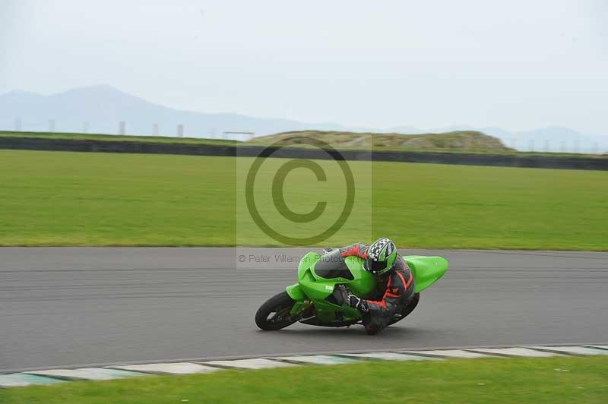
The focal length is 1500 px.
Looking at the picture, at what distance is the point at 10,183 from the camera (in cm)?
4800

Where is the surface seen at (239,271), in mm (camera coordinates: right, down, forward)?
(-1073, 1149, 24719)

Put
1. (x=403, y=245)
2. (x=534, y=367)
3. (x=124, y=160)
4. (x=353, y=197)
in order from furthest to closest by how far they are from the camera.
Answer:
(x=124, y=160)
(x=353, y=197)
(x=403, y=245)
(x=534, y=367)

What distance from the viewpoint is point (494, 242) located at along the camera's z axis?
1364 inches

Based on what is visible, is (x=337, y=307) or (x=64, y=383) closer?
(x=64, y=383)

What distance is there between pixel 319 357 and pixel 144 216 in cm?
2300

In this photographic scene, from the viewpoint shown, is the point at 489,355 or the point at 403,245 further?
the point at 403,245

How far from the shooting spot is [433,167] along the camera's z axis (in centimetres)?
7912

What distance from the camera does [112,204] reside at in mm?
41625

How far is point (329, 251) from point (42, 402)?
6619 millimetres

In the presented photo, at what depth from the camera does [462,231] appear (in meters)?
37.8

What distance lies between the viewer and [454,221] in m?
41.7

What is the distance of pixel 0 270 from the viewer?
22781mm

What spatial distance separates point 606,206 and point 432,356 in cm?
3687

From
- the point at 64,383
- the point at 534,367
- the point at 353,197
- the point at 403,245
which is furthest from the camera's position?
the point at 353,197

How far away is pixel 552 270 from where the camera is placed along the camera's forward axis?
2731cm

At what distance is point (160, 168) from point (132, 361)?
166ft

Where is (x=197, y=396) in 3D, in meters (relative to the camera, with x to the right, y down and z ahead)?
(-0.85, 1.57, 12.05)

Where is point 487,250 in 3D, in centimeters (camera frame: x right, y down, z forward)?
(395, 104, 3222)

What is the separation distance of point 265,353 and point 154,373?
2.17m

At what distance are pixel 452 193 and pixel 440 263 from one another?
124 ft

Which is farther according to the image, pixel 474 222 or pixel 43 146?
pixel 43 146

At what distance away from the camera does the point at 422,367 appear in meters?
14.5
